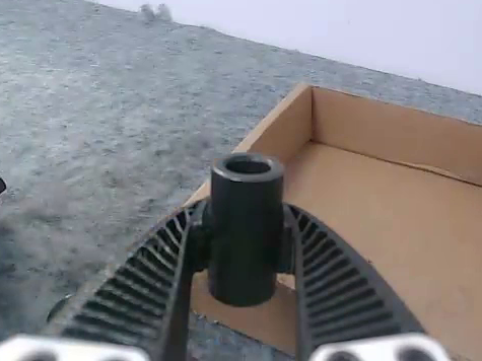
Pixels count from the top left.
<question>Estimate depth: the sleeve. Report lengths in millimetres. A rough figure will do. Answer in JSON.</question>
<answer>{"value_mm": 111}</answer>
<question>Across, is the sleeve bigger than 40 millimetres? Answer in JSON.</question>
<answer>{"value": false}</answer>
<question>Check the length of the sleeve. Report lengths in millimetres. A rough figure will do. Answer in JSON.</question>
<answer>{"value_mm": 41}</answer>
